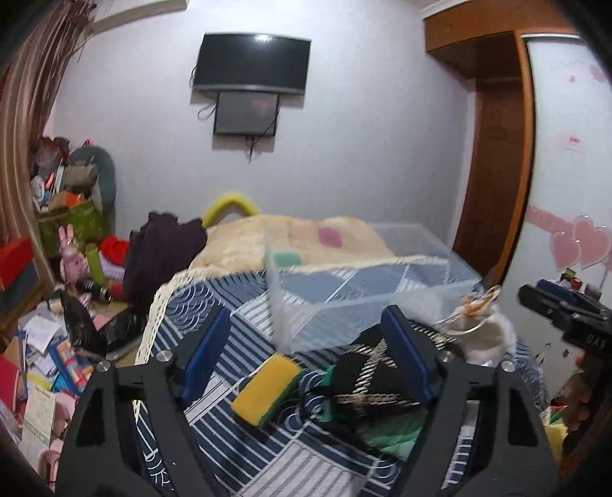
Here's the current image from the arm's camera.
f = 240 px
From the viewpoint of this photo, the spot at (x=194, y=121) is 1.24 m away.
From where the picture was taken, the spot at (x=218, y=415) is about 0.16 m away.
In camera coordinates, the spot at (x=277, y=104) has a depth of 1.28 m.
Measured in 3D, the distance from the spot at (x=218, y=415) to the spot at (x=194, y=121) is 1.59 m.
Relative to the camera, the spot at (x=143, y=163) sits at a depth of 1.24 m.
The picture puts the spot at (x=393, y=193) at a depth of 1.82 m.
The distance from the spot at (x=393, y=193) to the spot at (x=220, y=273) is 1.77 m.
